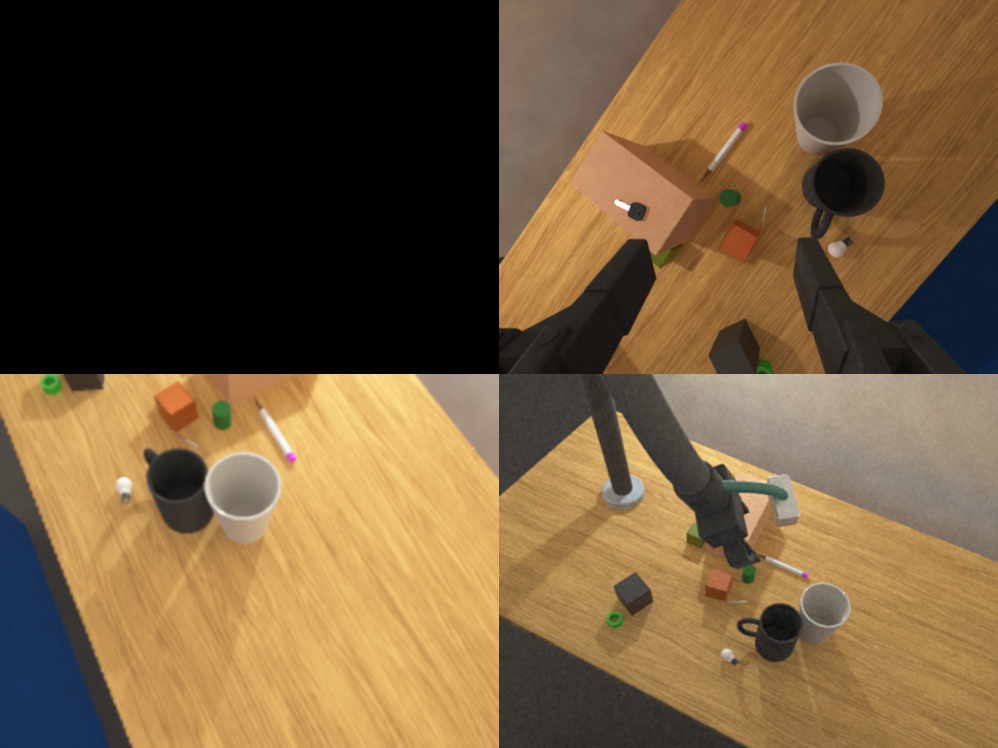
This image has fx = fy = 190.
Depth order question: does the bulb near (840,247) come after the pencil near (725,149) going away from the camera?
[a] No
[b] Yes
a
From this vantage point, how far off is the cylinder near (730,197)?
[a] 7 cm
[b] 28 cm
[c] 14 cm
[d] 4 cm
b
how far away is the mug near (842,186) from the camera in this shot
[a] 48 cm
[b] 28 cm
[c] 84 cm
b
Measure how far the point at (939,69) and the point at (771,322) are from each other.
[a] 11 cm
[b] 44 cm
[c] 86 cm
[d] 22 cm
b
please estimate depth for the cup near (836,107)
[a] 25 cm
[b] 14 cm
a
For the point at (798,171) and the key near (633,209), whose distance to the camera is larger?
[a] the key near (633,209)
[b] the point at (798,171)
b
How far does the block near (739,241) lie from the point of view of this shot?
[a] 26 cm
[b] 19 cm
a
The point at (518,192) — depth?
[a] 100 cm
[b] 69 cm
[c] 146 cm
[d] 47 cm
d
